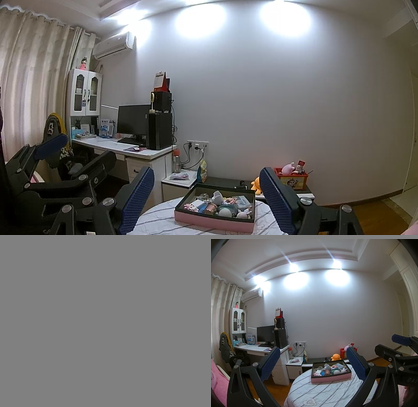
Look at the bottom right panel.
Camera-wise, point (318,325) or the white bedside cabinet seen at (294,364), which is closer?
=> the white bedside cabinet seen at (294,364)
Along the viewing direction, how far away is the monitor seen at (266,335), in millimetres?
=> 1559 millimetres
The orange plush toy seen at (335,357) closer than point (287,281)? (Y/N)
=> Y
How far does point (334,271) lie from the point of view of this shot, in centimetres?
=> 173.1 centimetres
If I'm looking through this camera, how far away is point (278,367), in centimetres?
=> 113.3 centimetres
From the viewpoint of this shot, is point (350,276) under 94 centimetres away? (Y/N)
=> N
